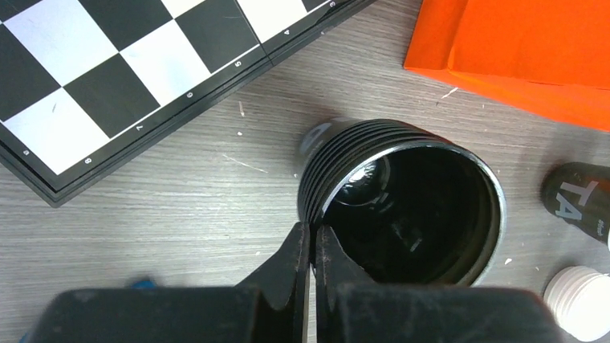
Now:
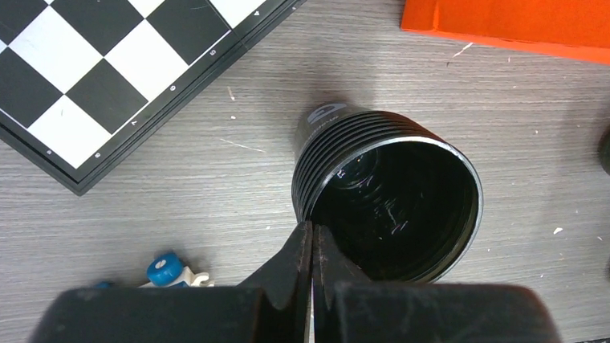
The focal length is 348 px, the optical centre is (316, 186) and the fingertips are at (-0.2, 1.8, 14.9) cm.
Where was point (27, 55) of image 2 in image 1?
[26, 36]
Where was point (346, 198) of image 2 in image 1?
[354, 215]
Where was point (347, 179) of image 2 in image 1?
[355, 195]
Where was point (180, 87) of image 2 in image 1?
[197, 94]
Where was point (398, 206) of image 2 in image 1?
[409, 227]
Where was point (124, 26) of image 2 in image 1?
[150, 23]
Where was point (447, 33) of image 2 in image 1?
[459, 73]
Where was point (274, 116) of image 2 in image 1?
[281, 136]
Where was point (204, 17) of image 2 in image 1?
[235, 27]
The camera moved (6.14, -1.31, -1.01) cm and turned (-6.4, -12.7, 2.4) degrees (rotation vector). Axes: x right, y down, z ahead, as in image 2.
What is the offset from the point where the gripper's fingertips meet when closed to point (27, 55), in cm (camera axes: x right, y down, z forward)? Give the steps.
Match in image 1: (26, 36)
Lens distortion: small
With the camera's turn undone = (26, 36) rotated by (6.4, 12.7, -2.4) degrees = (122, 23)
Disparity in x = 122 - 27 = 95 px
Pixels from centre = 122 - 316 = -194 px
Depth = (focal length * move right - pixels from centre * move ahead) / disparity = (348 * 6.14 - (-194) * (-1.01)) / 95 = (2136.72 - 195.94) / 95 = 1940.78 / 95 = 20.4 cm
Right of the camera ≈ -17.2 cm
Down from the camera ≈ -7.8 cm
From the fingertips = (right, down, depth) - fingertips = (-17.2, -7.8, 20.4) - (-0.2, 1.8, 14.9) = (-17.0, -9.6, 5.5) cm
Between the fingers? no
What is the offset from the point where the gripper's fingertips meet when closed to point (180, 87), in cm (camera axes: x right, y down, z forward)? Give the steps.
Match in image 1: (197, 94)
Lens distortion: small
With the camera's turn undone = (197, 94) rotated by (6.4, 12.7, -2.4) degrees = (271, 60)
Disparity in x = 271 - 180 = 91 px
Pixels from centre = 271 - 316 = -45 px
Depth = (focal length * move right - pixels from centre * move ahead) / disparity = (348 * 6.14 - (-45) * (-1.01)) / 91 = (2136.72 - 45.45) / 91 = 2091.27 / 91 = 23.0 cm
Right of the camera = (x - centre x) * depth / focal length = (180 - 316) * 23.0 / 348 = -9.0 cm
Down from the camera = (y - centre y) * depth / focal length = (87 - 186) * 23.0 / 348 = -6.5 cm
From the fingertips = (right, down, depth) - fingertips = (-9.0, -6.5, 23.0) - (-0.2, 1.8, 14.9) = (-8.8, -8.3, 8.1) cm
Between the fingers? no
